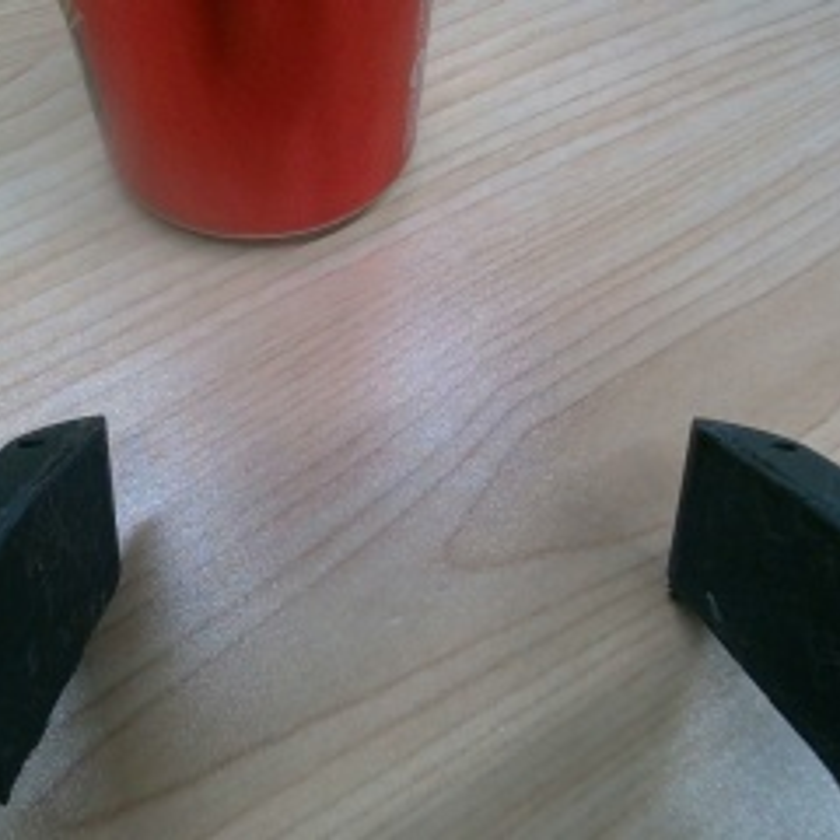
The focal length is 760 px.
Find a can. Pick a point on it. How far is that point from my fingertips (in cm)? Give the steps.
Where the fingertips would meet: pixel (387, 470), depth ≈ 11.4 cm
Can: pixel (253, 106), depth ≈ 10.9 cm
Forward = object depth - fingertip depth = 10.9 - 11.4 = -0.5 cm
Right of the fingertips ≈ -1.9 cm
Down from the fingertips ≈ -5.3 cm
Straight-line distance = sqrt(forward^2 + right^2 + down^2) = sqrt((-0.5)^2 + (-1.9)^2 + (-5.3)^2) = 5.7 cm
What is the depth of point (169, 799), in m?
0.090
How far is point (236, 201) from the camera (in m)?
0.122
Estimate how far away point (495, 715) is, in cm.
9.5
